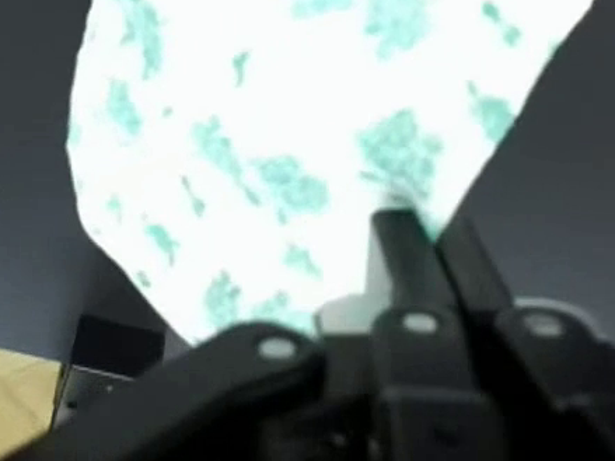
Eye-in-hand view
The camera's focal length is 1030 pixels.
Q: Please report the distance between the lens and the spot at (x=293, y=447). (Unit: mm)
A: 123 mm
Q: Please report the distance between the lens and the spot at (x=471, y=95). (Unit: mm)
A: 163 mm
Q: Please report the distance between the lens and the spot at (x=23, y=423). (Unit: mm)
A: 1650 mm
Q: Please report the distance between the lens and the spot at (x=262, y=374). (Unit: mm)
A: 116 mm
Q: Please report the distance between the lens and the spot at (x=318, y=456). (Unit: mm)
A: 126 mm
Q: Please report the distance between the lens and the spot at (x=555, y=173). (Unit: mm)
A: 473 mm
